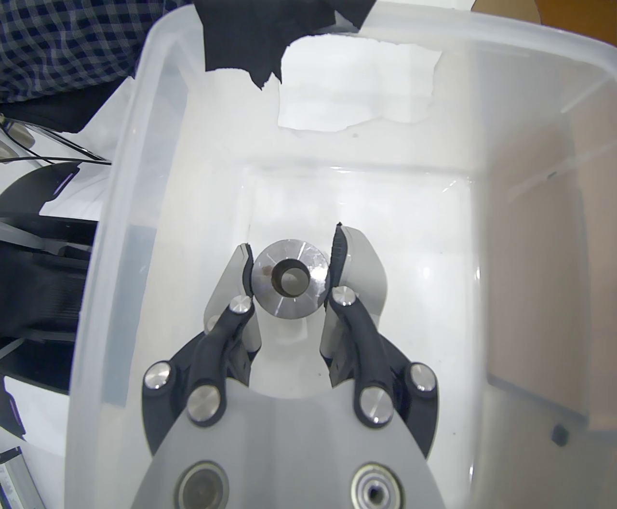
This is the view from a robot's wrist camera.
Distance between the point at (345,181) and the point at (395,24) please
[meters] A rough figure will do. Approximately 0.10 meters.
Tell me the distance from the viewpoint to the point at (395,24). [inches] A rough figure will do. Approximately 3 inches.
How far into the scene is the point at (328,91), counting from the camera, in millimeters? Approximately 108 millimeters.
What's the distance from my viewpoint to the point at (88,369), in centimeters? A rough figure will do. Approximately 6 centimeters.
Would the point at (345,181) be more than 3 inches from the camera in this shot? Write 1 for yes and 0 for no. 1
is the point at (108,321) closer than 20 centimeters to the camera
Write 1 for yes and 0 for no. 1
